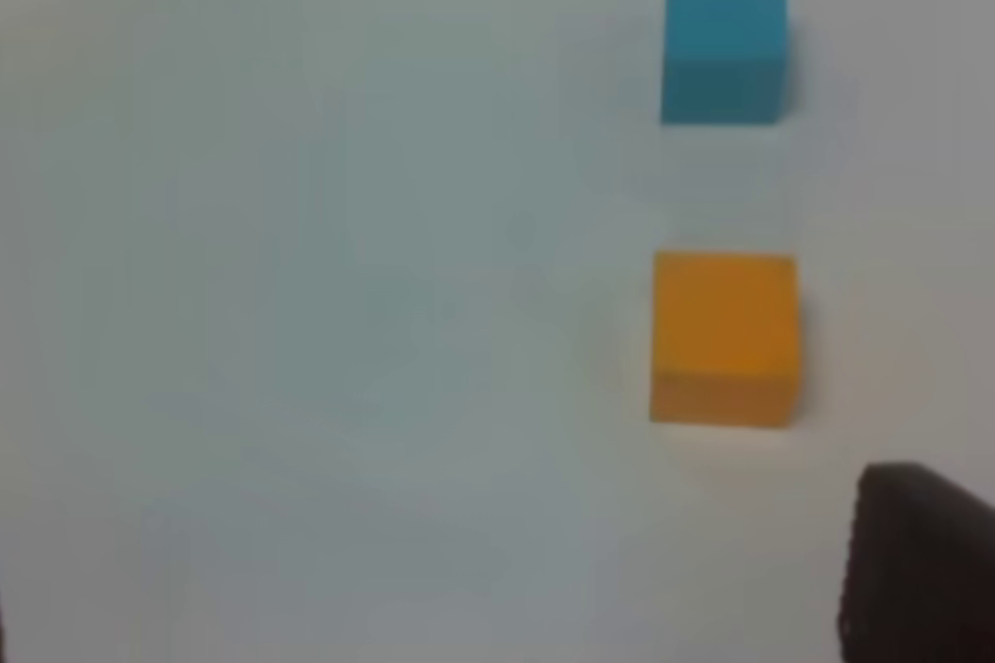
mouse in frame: No.
